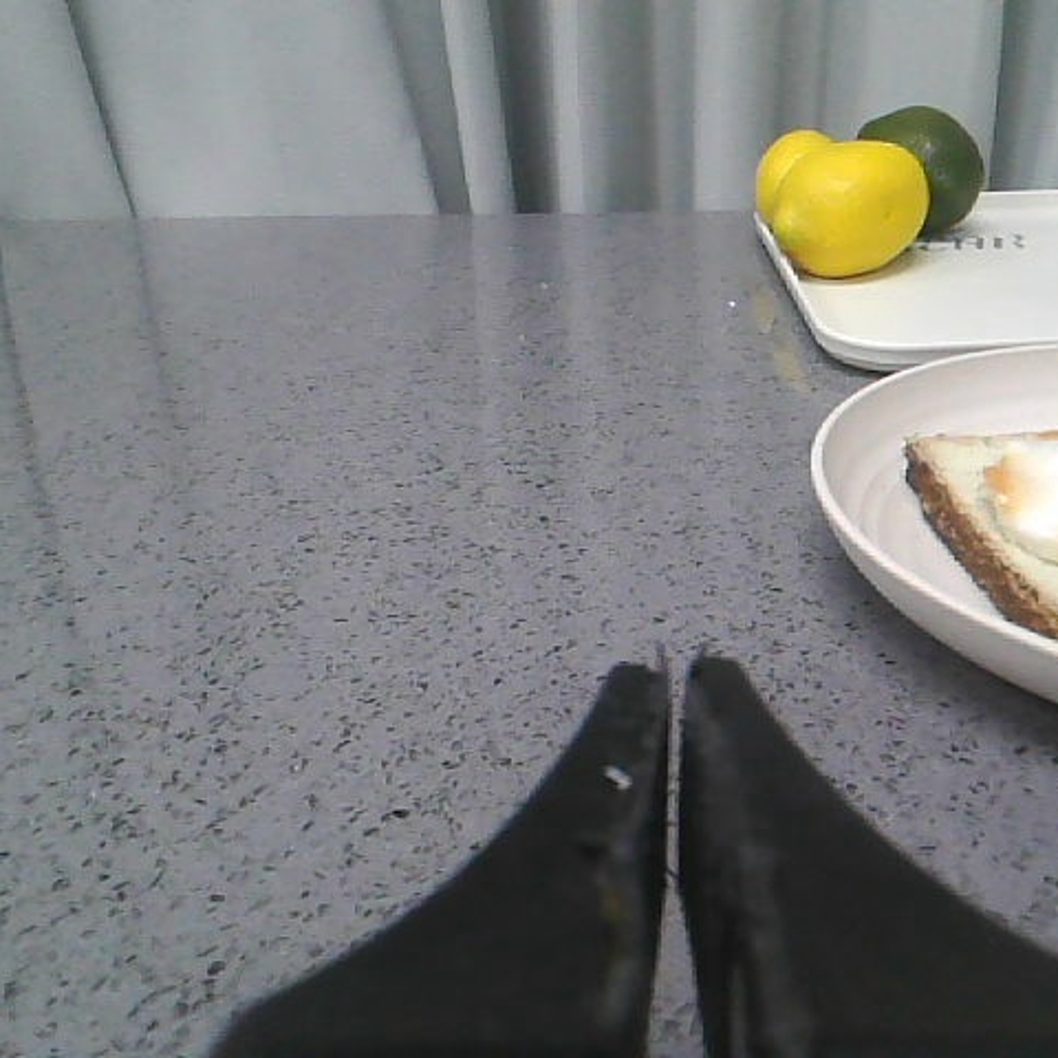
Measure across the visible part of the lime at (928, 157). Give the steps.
True size: about 6.6 cm
Edge pixels: (898, 112), (967, 214)
Size in the image = sqrt((967 - 898)^2 + (214 - 112)^2) = 123 px
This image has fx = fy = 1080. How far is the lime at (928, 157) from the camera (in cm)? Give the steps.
Depth = focal length * true size / size in the image = 1080 * 6.6 / 123 = 58.0 cm
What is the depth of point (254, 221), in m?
0.665
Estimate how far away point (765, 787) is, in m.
0.088
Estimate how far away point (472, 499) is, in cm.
32.8
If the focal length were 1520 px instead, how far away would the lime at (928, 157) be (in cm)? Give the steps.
Depth = focal length * true size / size in the image = 1520 * 6.6 / 123 = 81.6 cm
